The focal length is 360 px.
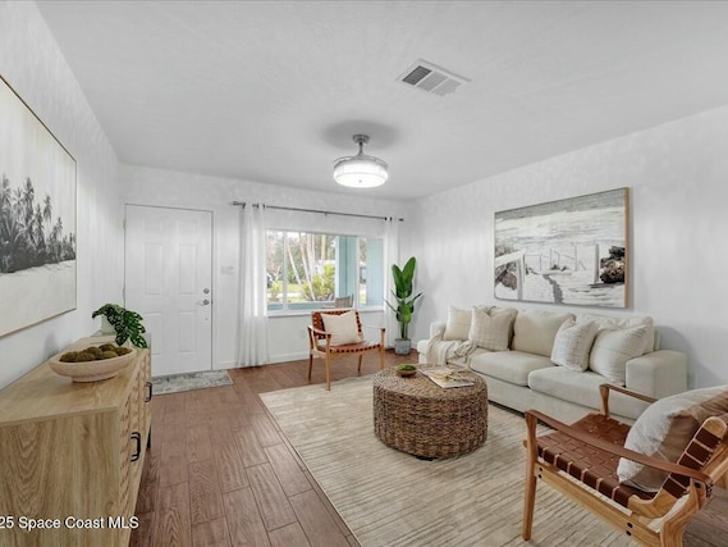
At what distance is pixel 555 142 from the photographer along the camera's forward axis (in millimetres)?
3411

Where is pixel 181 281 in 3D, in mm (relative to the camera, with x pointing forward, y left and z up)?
(4589, 2285, -97)

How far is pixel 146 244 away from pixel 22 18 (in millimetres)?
3109

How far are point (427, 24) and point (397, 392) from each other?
225 cm

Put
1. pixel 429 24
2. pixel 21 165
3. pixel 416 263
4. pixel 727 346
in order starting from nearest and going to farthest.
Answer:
pixel 21 165, pixel 429 24, pixel 727 346, pixel 416 263

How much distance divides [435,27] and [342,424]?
2.88 meters

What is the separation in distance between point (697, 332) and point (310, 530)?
3160mm

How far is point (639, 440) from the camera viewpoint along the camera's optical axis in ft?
4.82

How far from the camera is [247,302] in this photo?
486cm

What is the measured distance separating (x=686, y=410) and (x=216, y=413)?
132 inches

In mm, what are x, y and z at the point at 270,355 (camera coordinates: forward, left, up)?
(5125, 1310, -1155)

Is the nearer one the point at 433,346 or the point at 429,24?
the point at 429,24

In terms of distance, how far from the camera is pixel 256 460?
8.28 feet

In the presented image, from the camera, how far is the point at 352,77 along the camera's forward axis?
234cm

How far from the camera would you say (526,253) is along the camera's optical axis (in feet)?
13.3

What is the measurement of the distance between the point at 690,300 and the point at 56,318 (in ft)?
14.4

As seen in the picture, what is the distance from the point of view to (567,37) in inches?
75.3

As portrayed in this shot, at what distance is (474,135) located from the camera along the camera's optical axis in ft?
10.7

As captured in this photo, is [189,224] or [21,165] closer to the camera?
[21,165]

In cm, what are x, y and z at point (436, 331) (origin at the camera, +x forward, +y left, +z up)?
(431, -88, -69)

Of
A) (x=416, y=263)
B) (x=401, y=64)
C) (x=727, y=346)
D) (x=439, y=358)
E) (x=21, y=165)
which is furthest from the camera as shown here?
(x=416, y=263)

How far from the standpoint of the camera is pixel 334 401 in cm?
360
